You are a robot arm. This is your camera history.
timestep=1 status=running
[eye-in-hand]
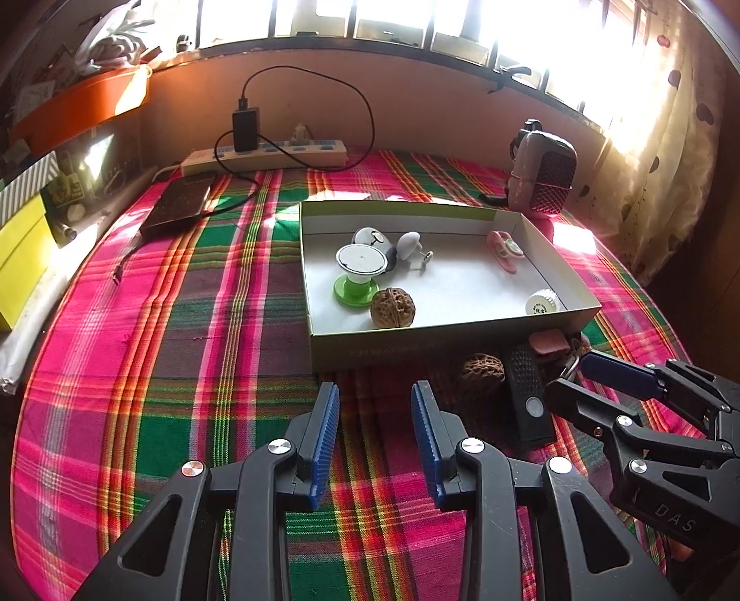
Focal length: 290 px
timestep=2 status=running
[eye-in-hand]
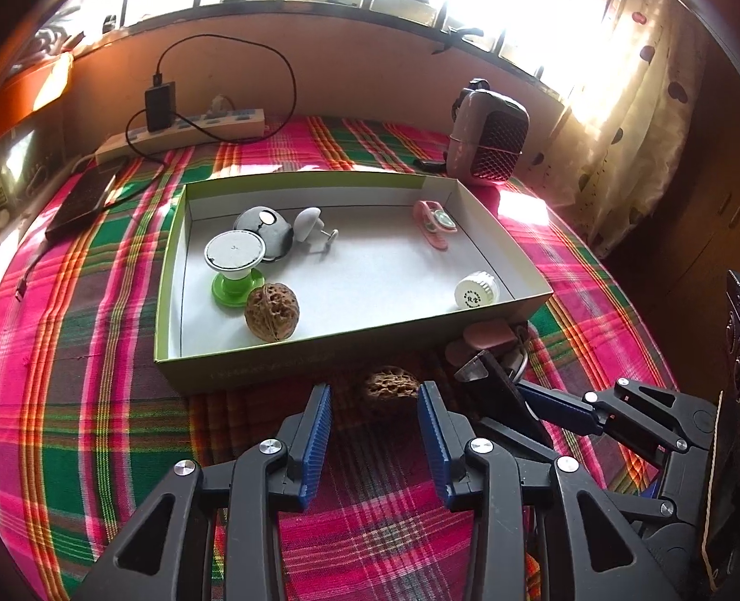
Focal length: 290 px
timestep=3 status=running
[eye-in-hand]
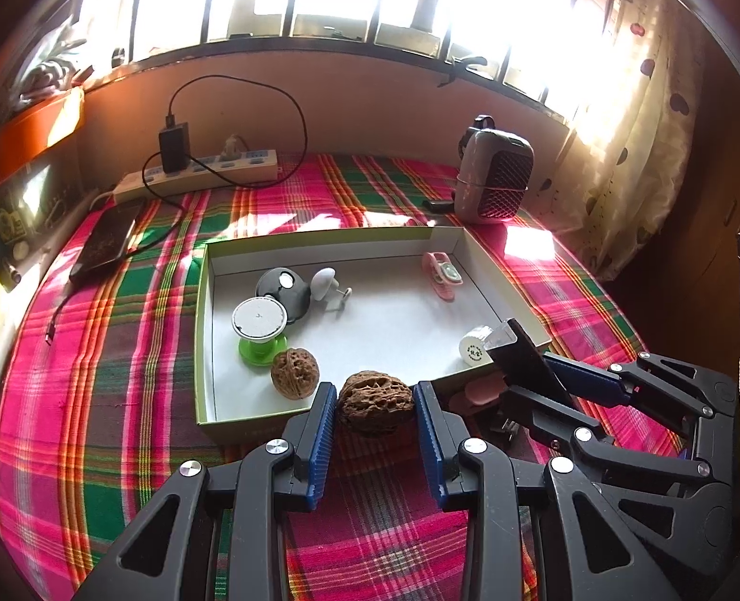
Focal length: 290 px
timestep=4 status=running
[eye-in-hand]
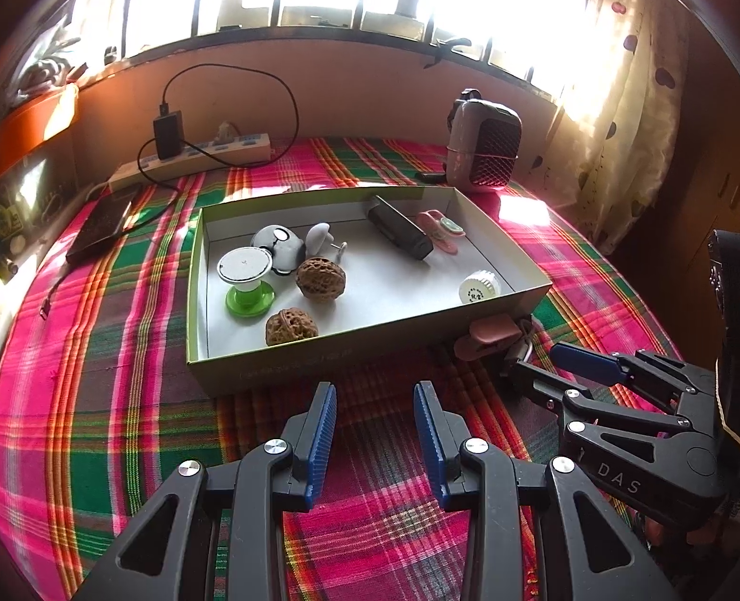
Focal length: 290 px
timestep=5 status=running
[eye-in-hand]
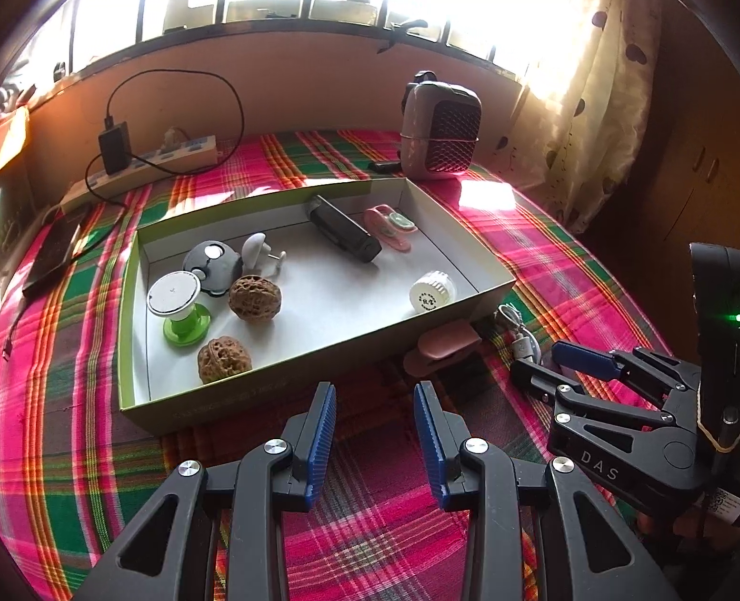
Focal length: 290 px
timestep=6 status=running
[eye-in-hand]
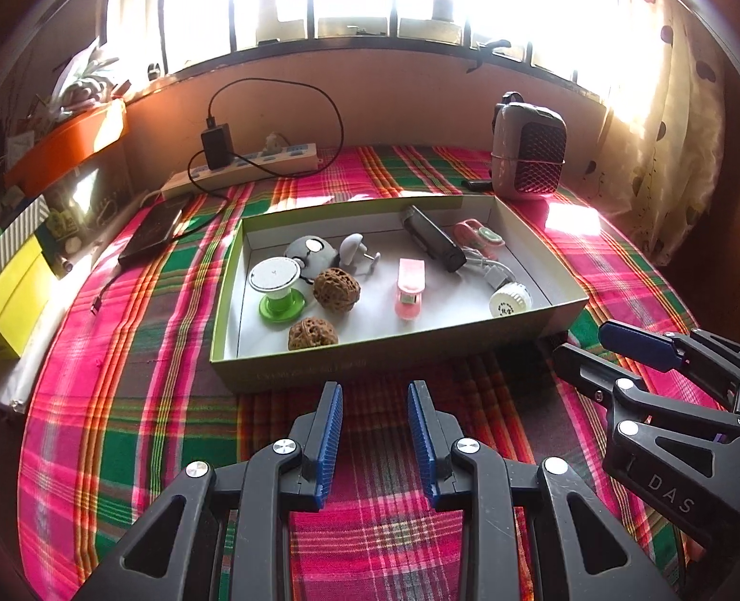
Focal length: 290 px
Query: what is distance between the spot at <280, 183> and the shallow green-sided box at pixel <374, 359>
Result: 12.4 in
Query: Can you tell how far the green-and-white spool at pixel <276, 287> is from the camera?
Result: 6.7 in
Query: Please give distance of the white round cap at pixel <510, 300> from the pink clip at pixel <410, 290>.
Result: 2.6 in
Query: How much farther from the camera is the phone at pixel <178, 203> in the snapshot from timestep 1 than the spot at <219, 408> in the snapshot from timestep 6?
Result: 4.9 in
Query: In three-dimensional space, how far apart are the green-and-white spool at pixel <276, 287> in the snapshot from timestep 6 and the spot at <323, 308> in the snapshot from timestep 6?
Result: 1.6 in
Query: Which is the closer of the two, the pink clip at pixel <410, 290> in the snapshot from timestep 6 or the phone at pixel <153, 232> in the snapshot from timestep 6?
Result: the pink clip
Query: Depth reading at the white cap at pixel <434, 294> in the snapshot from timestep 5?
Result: 7.0 in
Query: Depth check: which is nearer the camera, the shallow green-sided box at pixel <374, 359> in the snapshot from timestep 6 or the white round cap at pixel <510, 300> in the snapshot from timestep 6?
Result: the shallow green-sided box
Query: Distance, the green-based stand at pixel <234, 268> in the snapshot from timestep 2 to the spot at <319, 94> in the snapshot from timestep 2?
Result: 17.2 in
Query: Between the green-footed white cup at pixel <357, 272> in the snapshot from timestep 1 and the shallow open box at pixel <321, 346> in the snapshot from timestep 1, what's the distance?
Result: 2.2 in
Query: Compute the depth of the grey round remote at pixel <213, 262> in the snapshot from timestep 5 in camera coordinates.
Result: 6.7 in
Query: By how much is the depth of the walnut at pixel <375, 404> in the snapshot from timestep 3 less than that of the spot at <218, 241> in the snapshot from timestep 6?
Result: 6.4 in
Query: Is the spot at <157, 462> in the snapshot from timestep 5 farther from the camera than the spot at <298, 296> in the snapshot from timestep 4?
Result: no
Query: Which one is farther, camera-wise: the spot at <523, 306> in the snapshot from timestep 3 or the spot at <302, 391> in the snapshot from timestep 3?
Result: the spot at <523, 306> in the snapshot from timestep 3
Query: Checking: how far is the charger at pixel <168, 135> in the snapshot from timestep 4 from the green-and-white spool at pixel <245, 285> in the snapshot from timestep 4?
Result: 13.3 in
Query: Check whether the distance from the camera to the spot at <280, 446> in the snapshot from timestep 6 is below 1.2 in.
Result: no
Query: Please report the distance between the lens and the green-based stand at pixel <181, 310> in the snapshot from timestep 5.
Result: 5.1 in
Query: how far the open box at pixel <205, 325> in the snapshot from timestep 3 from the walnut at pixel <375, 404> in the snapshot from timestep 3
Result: 5.2 in
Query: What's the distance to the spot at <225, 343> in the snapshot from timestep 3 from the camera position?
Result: 7.2 in
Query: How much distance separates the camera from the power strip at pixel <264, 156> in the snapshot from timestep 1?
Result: 14.6 in
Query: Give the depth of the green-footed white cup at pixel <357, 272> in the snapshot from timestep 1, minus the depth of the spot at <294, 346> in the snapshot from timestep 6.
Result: 1.0 in
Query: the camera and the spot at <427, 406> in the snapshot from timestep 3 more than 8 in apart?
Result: no
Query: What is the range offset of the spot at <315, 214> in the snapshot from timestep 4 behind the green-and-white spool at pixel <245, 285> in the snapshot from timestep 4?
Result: 3.4 in
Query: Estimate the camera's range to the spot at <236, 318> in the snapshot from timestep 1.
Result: 7.4 in
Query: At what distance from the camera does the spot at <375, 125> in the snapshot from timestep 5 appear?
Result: 19.9 in
